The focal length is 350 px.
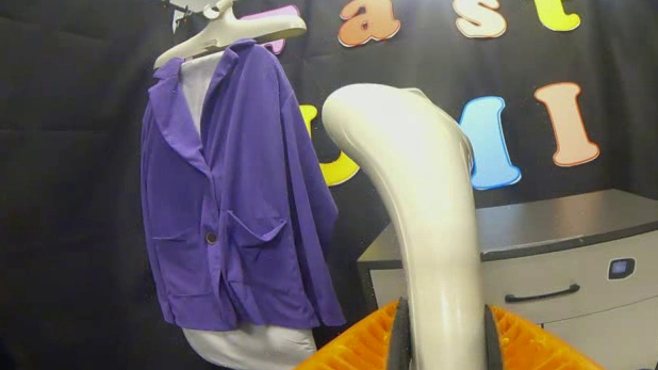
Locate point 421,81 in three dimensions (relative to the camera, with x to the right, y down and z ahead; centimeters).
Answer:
(27.5, -37.0, 101.6)

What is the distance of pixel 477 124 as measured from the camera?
929 mm

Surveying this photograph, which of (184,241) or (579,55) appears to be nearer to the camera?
(184,241)

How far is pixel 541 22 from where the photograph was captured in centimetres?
85.8

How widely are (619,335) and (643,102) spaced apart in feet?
2.583

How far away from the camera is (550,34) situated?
0.844 meters

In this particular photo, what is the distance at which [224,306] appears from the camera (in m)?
0.532

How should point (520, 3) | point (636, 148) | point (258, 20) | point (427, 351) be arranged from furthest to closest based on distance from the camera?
point (520, 3) > point (636, 148) > point (258, 20) > point (427, 351)

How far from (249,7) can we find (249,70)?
869 millimetres

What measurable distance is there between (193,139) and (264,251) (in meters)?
0.264

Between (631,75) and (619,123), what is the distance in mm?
185

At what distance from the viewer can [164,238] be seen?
627mm

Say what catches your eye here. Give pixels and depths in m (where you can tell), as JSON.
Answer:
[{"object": "pale plastic hanger", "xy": [226, 30]}, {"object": "white garment", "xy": [251, 347], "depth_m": 0.579}]

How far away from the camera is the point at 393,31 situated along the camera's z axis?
1063 millimetres

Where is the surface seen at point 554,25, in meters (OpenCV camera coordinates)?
(0.691, -0.600, 0.840)

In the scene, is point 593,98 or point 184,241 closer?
point 184,241

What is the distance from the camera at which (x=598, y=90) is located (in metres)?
0.780

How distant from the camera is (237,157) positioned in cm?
58.2
